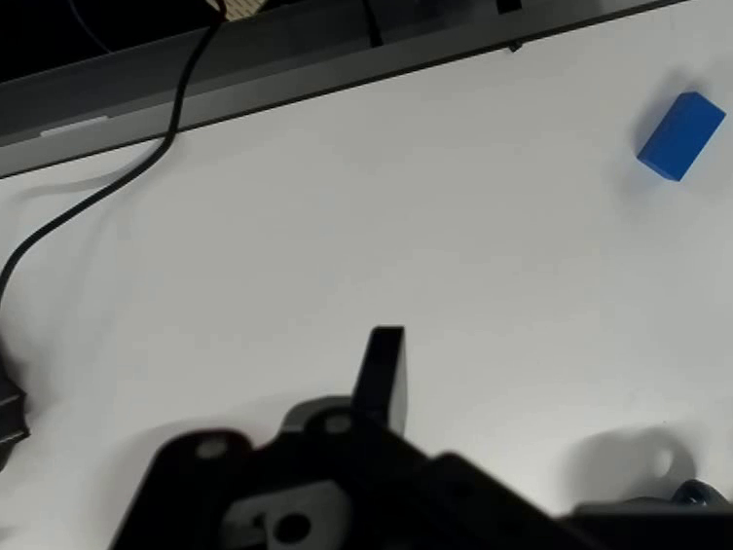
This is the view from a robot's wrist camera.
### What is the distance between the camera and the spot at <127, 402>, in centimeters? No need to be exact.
60cm

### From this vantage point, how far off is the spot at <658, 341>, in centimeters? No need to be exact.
55cm

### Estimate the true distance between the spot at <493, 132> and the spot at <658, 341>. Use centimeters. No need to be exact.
21cm

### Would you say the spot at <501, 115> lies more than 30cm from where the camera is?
yes

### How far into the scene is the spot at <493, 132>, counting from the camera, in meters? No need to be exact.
0.53m

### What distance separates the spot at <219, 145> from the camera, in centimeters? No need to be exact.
55cm

